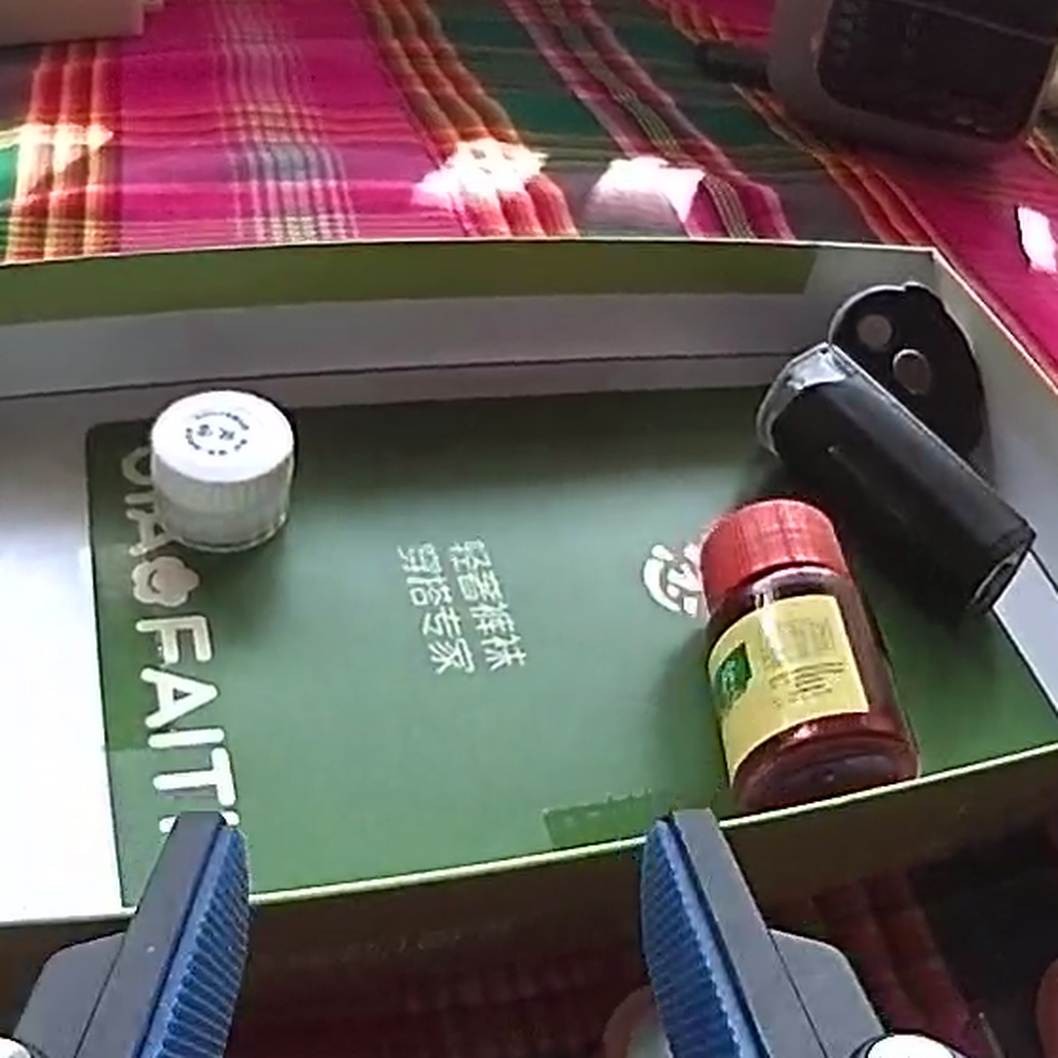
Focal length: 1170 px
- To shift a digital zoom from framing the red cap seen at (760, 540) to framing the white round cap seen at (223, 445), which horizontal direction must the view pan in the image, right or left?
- Left.
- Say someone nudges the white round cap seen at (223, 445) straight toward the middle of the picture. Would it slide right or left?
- Right.
